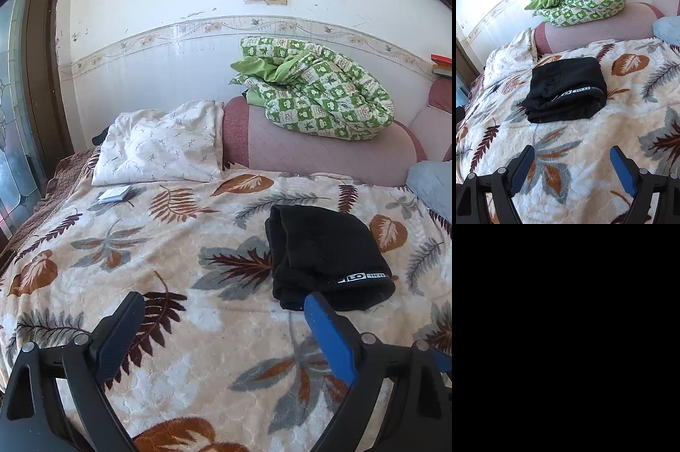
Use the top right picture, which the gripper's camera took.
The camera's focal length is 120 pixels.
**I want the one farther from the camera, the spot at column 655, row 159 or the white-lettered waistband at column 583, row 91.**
The white-lettered waistband at column 583, row 91.

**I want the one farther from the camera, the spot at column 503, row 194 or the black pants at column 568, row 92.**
The black pants at column 568, row 92.

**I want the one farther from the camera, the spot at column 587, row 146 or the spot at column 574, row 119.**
The spot at column 574, row 119.

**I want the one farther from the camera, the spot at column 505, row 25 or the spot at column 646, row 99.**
The spot at column 505, row 25.

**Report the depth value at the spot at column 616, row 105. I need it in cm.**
18.6 cm.

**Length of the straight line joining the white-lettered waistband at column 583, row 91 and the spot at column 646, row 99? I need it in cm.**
13.4 cm.

